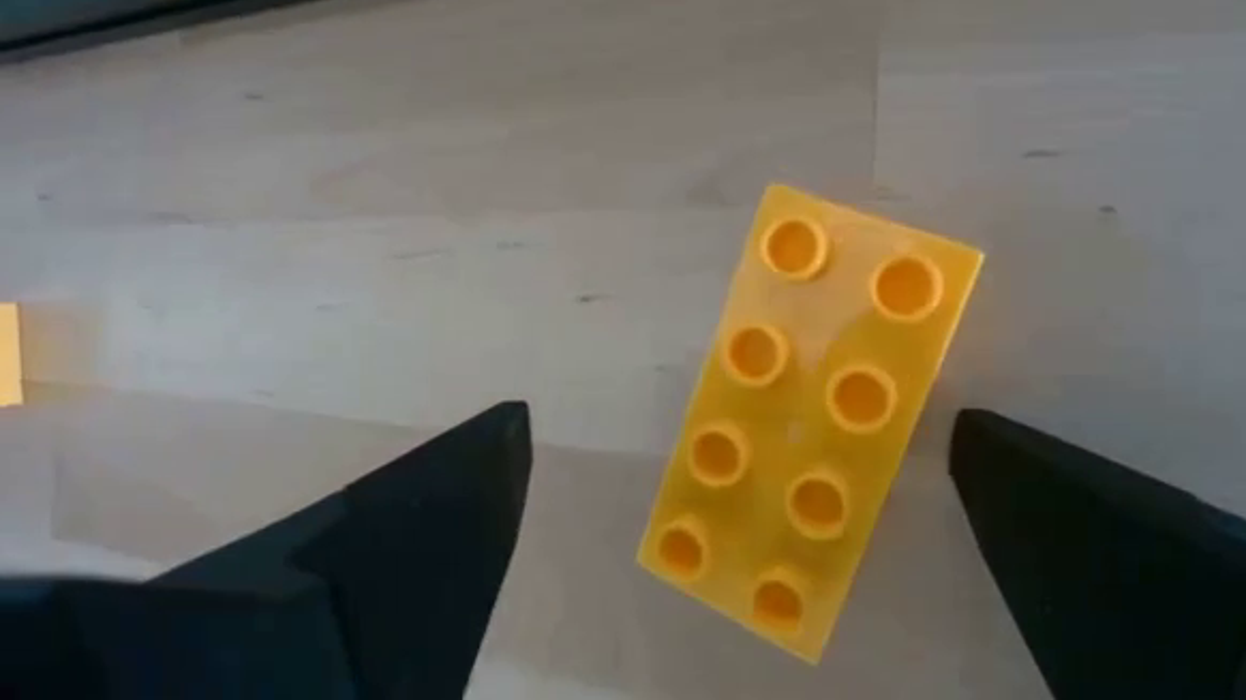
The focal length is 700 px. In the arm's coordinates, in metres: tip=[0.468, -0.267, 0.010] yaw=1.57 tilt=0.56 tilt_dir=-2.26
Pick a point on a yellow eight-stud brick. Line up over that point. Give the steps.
Yellow eight-stud brick: at (825, 444)
Going straight down, the gripper lands at: (745, 430)
Error right in the picture ≈ 0.014 m
Error up in the picture ≈ 0.001 m
Picture right, in the arm's axes = (cos(yaw), sin(yaw)) = (cos(1.57), sin(1.57)) = (0.001, 1.000)
Picture up, in the arm's axes = (-sin(yaw), cos(yaw)) = (-1.000, 0.001)
Move = error right · picture right + error up · picture up = 0.014 · (0.001, 1.000) + 0.001 · (-1.000, 0.001) = (-0.001, 0.014) m
New position = tip + move = (0.468, -0.267) + (-0.001, 0.014) = (0.467, -0.253) m
Length of the move = √((-0.001)² + 0.014²) = 0.014 m
Lined up to begin with (within 0.02 m)? 0.014 < 0.02, so yes
